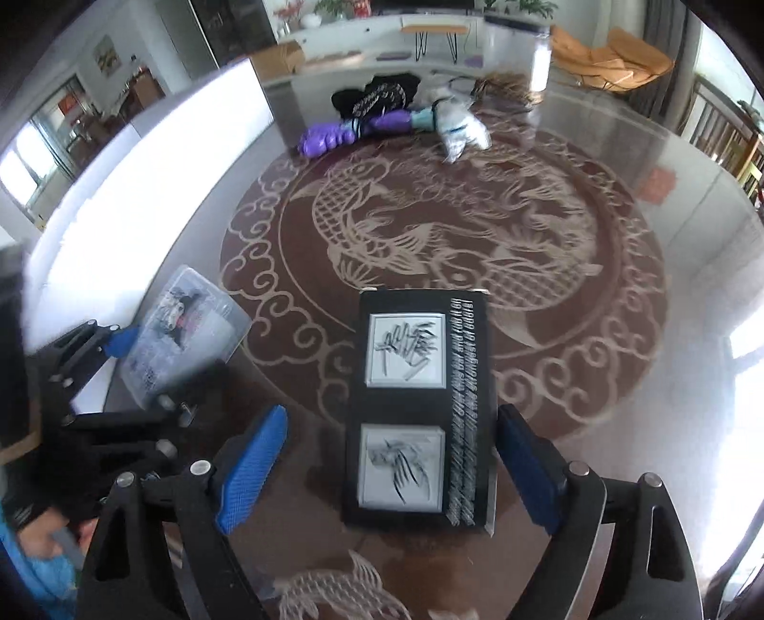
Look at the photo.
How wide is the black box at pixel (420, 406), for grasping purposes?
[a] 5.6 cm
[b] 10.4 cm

a

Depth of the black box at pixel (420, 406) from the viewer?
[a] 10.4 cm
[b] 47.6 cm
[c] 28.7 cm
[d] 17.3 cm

a

